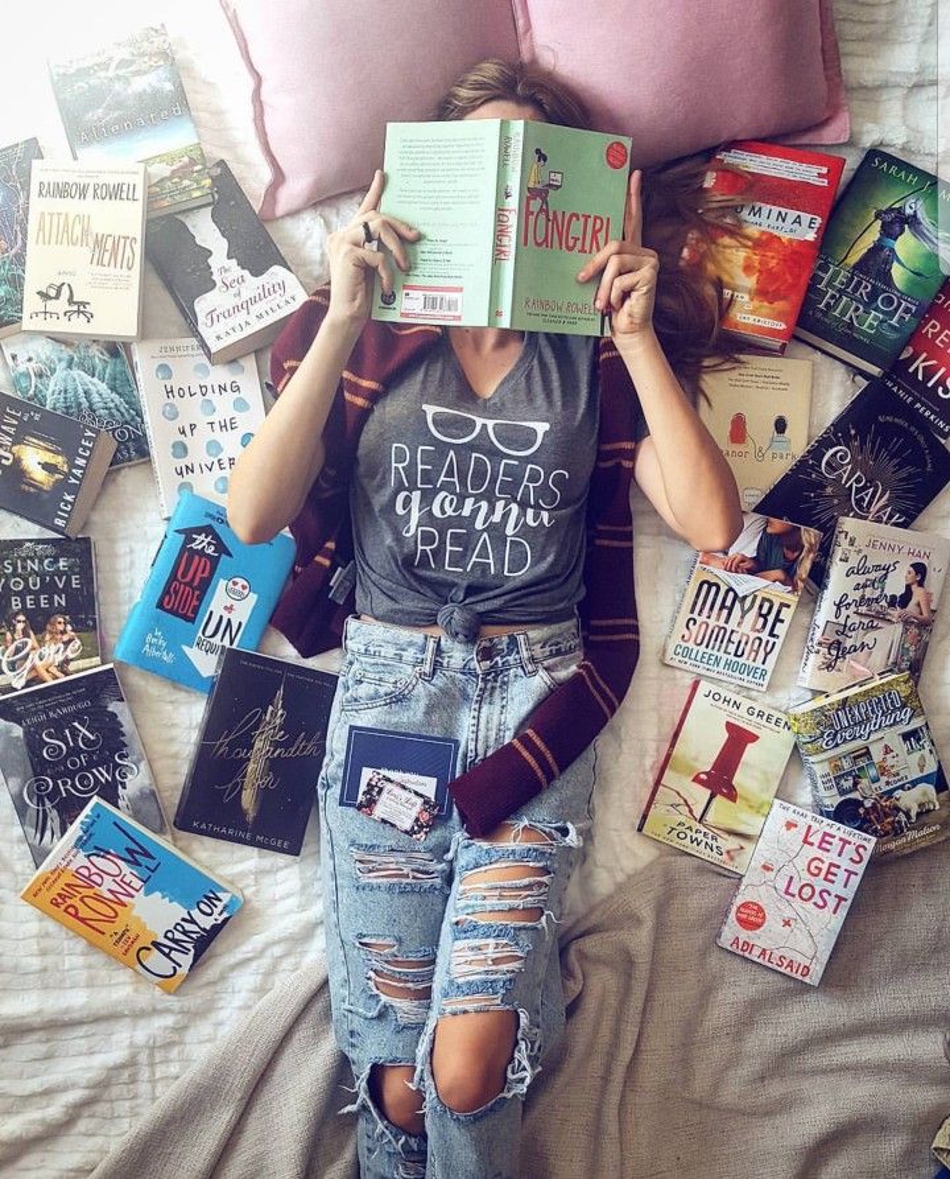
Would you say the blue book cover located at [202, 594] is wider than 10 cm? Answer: Yep.
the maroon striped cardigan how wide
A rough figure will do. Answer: 45 cm.
